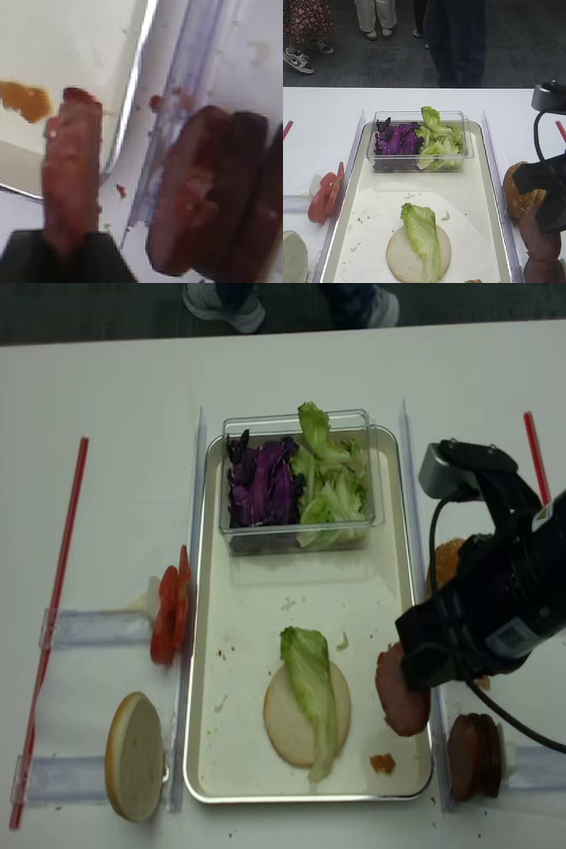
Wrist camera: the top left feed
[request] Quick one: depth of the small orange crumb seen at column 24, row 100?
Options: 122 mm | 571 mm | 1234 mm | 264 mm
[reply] 264 mm
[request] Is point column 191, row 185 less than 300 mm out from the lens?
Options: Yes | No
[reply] Yes
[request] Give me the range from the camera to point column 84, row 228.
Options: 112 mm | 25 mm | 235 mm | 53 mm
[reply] 112 mm
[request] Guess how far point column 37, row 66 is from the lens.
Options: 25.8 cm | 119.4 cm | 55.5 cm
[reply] 25.8 cm
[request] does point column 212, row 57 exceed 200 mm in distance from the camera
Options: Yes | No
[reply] Yes
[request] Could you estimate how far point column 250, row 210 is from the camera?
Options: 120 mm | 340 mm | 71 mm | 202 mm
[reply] 202 mm
